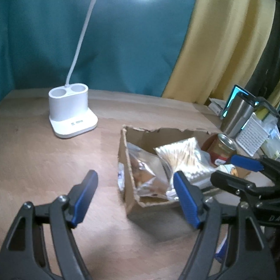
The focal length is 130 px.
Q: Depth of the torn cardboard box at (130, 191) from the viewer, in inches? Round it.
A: 6 inches
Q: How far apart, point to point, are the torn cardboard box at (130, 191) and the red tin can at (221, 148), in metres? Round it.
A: 0.21 metres
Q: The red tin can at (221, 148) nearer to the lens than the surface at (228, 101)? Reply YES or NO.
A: YES
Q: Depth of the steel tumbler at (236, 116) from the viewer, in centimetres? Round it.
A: 35 centimetres
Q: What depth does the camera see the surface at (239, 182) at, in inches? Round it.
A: 4 inches
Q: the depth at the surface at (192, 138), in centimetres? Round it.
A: 21 centimetres
